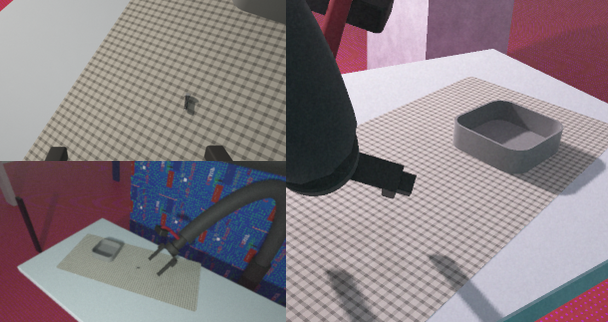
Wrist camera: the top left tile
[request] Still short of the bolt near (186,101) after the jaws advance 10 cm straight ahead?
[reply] no
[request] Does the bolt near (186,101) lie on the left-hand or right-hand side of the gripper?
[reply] right
